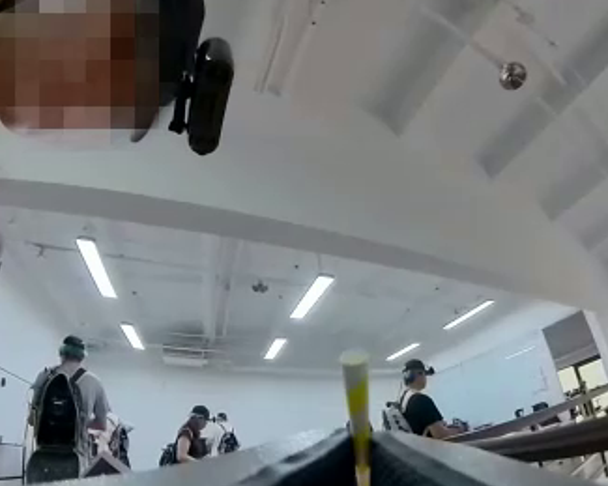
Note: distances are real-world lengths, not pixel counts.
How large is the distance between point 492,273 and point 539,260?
1.12m

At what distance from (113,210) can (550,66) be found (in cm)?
379.2

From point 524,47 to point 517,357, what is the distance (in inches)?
182.85

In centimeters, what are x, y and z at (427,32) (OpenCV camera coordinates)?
(94.4, -181.9, 204.2)

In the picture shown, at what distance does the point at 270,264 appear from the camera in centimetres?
432.0

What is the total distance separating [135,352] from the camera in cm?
570.6

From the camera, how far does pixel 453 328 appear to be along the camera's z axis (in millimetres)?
4893

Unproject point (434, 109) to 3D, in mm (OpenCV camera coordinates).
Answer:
(1258, -1394, 2613)

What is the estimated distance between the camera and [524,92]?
91.71 inches

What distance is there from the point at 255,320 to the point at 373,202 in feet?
14.48

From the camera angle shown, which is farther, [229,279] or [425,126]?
[229,279]

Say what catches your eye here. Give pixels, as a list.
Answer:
- straw (356, 380)

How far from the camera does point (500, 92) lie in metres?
2.38

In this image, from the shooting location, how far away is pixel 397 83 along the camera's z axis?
2.43 metres

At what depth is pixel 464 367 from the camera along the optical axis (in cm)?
448.0

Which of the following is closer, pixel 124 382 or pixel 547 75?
pixel 547 75

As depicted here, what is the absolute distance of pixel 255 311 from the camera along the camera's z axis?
537.5cm

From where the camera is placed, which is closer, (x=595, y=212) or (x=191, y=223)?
(x=191, y=223)
